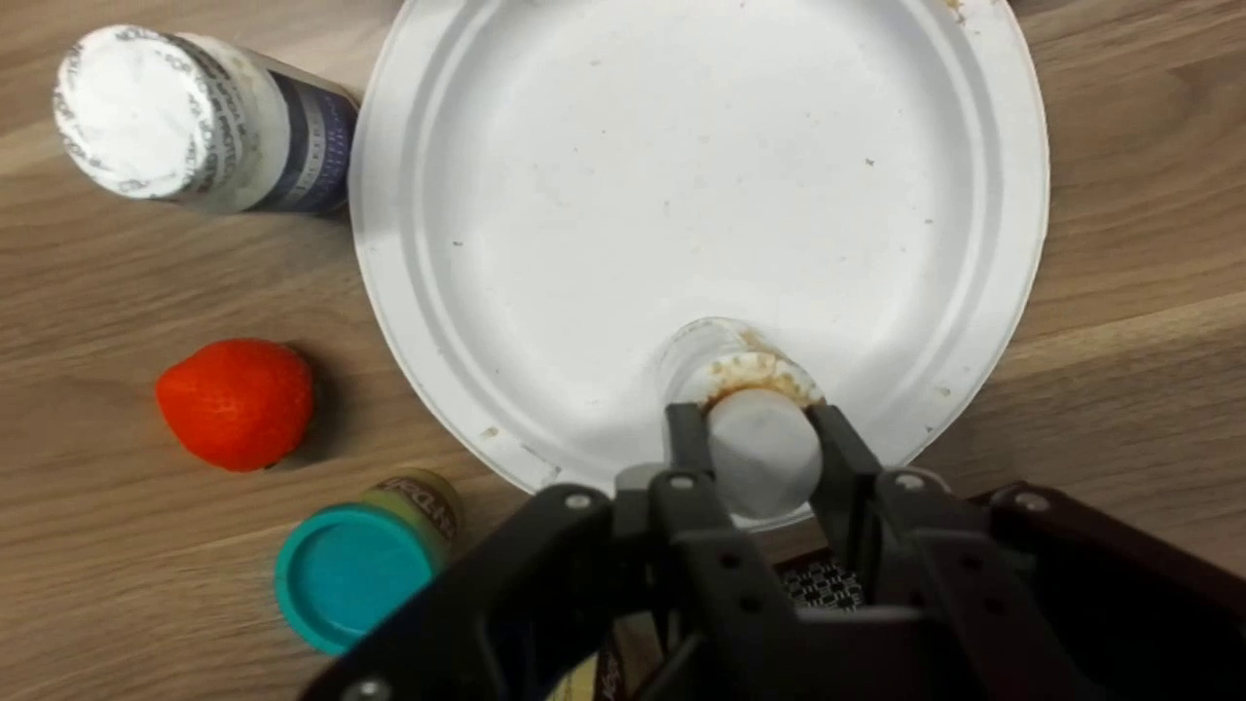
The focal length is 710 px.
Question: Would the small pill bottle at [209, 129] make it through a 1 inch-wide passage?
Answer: No.

